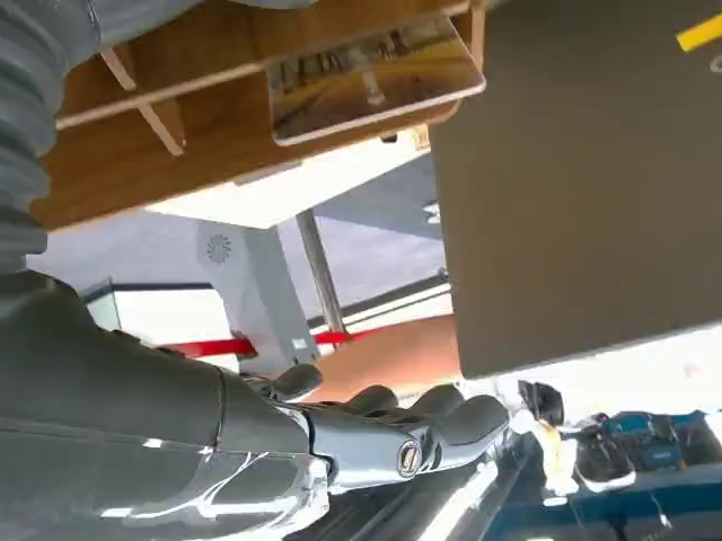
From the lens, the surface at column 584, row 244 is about 23.0 cm away.
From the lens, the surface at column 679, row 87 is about 23.2 cm away.
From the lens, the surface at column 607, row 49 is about 26.5 cm away.
